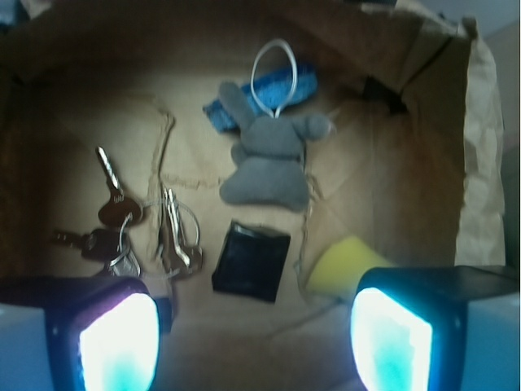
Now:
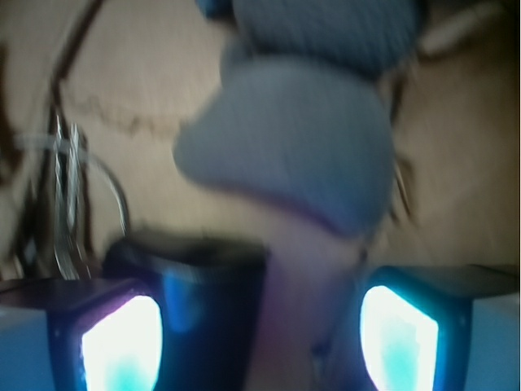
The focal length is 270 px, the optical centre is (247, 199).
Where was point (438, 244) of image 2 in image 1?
[335, 206]
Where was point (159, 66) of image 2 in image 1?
[203, 157]
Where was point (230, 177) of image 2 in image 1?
[250, 199]
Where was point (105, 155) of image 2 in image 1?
[187, 200]
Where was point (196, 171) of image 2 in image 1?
[234, 199]
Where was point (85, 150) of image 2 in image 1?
[175, 200]
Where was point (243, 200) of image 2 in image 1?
[251, 207]
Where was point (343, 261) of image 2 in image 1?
[298, 222]
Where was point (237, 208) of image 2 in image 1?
[249, 211]
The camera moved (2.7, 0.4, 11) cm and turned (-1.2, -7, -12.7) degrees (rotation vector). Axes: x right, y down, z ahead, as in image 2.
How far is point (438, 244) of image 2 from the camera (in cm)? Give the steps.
Match in image 1: (335, 206)
Lens distortion: too large to triangulate
Estimated depth ≈ 8.2 cm
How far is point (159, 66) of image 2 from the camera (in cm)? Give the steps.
Match in image 1: (203, 157)
Lens distortion: small
Without the rotation = (203, 157) rotated by (1.2, 7, 12.7) degrees = (247, 147)
Shift in x = 247 − 159 = 88 px
Pixels from centre = 247 − 247 = 0 px
Depth = (focal length × move right − pixels from centre × move ahead) ÷ shift = (270 × 2.7 − 0 × 11) ÷ 88 = (729 − 0) ÷ 88 = 729 ÷ 88 = 8.3 cm
